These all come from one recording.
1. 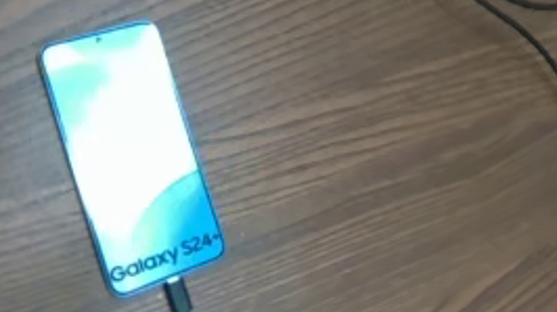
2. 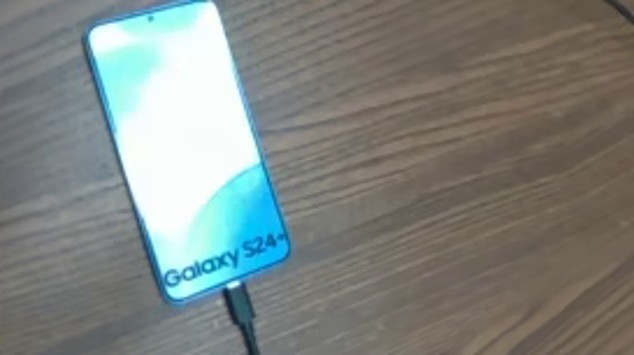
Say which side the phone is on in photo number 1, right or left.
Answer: left
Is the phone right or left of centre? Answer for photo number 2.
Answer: left
